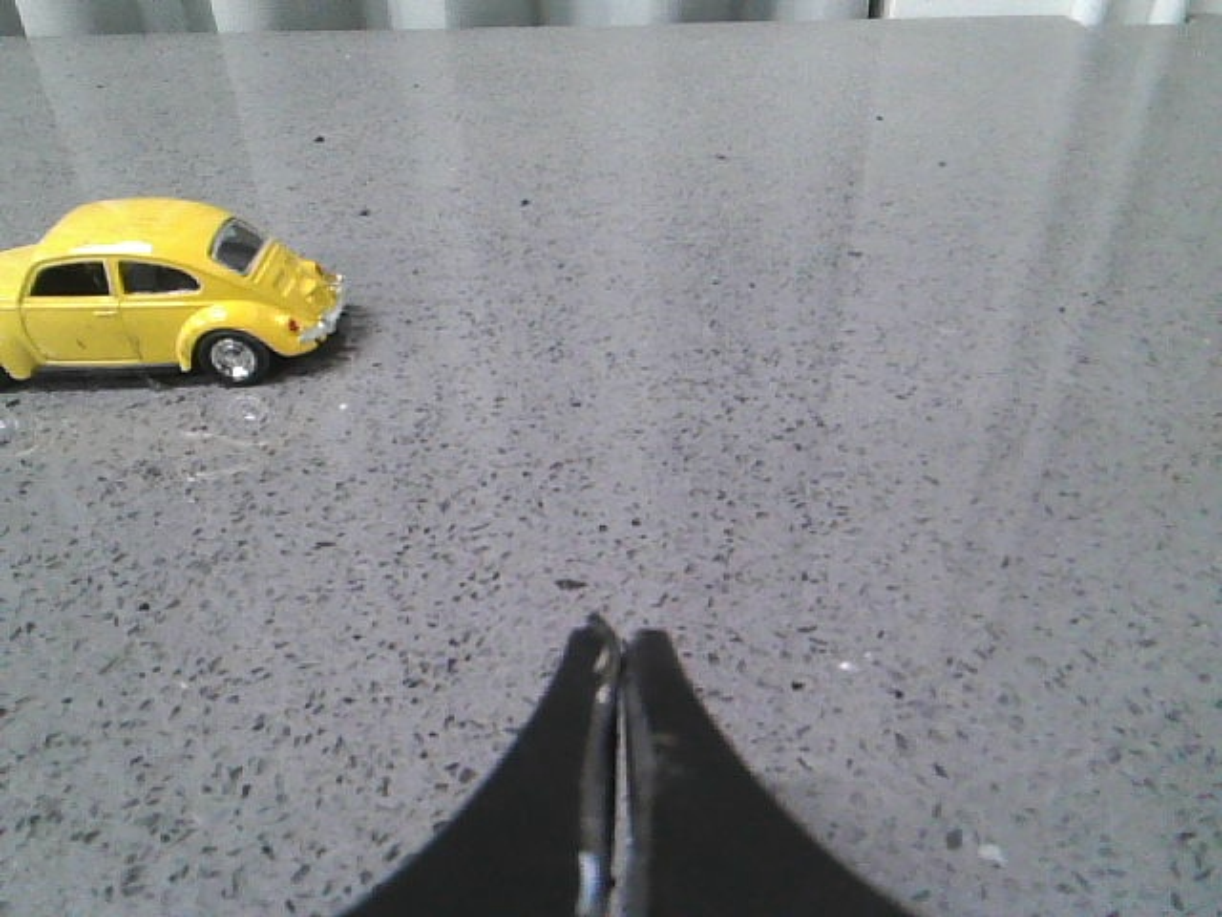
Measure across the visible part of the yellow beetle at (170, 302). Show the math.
Real span ≈ 4.7 cm
Edge pixels: (169, 364), (173, 199)
Span in the image = √((173 − 169)² + (364 − 199)²) = 165 px
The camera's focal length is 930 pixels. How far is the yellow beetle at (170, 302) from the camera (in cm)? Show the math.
Distance from the camera = focal length × real span ÷ span in the image = 930 × 4.7 ÷ 165 = 26.5 cm
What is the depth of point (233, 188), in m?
0.377
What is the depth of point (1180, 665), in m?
0.173
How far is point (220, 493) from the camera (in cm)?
21.8
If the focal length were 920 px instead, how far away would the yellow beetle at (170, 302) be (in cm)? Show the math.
Distance from the camera = focal length × real span ÷ span in the image = 920 × 4.7 ÷ 165 = 26.2 cm
